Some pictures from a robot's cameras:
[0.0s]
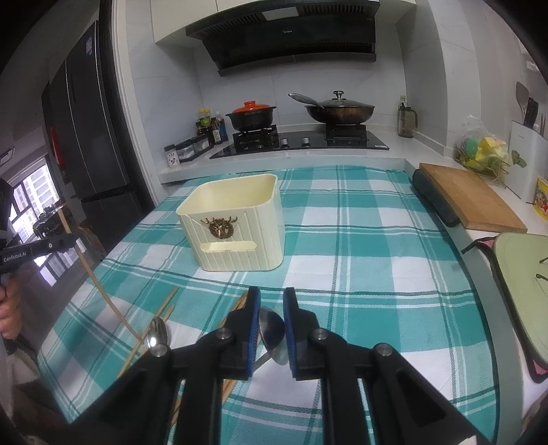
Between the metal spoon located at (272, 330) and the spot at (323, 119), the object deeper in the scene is the spot at (323, 119).
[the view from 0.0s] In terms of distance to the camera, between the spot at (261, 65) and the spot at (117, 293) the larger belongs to the spot at (261, 65).
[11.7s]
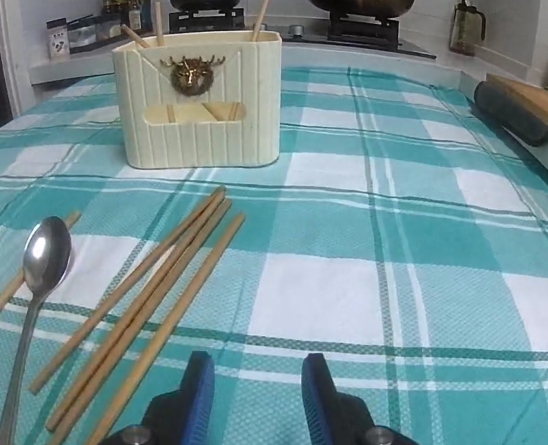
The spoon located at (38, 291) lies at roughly 22 cm from the camera.
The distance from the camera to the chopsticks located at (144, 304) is 22 cm.
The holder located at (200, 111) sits 34 cm from the camera.
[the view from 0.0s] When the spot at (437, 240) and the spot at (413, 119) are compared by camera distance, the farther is the spot at (413, 119).
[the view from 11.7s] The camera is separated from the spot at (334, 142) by 44 cm.
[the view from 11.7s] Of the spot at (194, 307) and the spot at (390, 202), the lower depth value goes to the spot at (194, 307).
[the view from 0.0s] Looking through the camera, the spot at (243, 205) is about 42 cm away.
